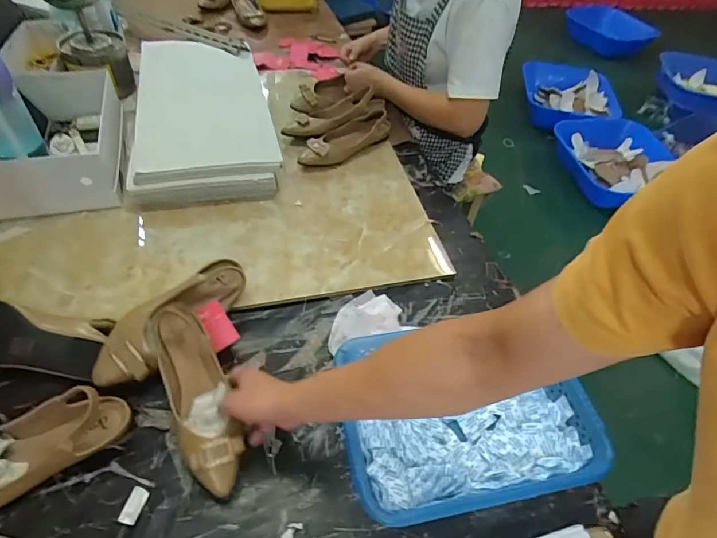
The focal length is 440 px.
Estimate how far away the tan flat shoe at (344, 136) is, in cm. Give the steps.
Edge pixels: (297, 163), (391, 124)
Real size across the line of sight ≈ 23.2 cm
Apparent size = √((391 - 297)² + (163 - 124)²) = 102 px
Depth = focal length · real size / apparent size = 440 · 23.2 / 102 = 100.1 cm
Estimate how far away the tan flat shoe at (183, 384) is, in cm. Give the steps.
Edge pixels: (164, 307), (231, 493)
Real size across the line of sight ≈ 27.2 cm
Apparent size = √((231 - 164)² + (493 - 307)²) = 198 px
Depth = focal length · real size / apparent size = 440 · 27.2 / 198 = 60.4 cm
